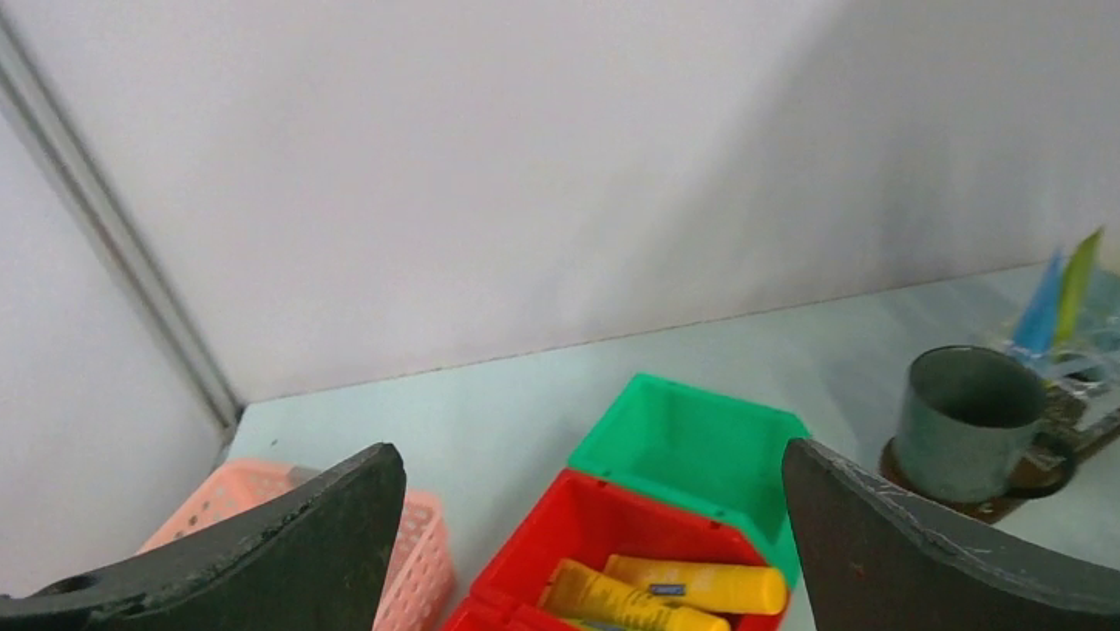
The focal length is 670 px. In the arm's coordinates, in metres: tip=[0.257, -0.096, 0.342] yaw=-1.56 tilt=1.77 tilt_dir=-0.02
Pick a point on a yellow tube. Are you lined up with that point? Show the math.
Yellow tube: pixel (590, 596)
Spot straight below the gripper: below the picture
Offset right in the picture ≈ -0.042 m
Offset up in the picture ≈ 0.165 m
Picture right, in the arm's axes = (cos(yaw), sin(yaw)) = (cos(-1.56), sin(-1.56)) = (0.011, -1.000)
Picture up, in the arm's axes = (-sin(yaw), cos(yaw)) = (1.000, 0.011)
Move = offset right × picture right + offset up × picture up = -0.042 × (0.011, -1.000) + 0.165 × (1.000, 0.011) = (0.165, 0.044) m
Goal = tip + move = (0.257, -0.096) + (0.165, 0.044) = (0.422, -0.052) m
Length of the move = √(0.165² + 0.044²) = 0.171 m
Lined up (within 0.02 m)? 0.171 ≥ 0.02, so no
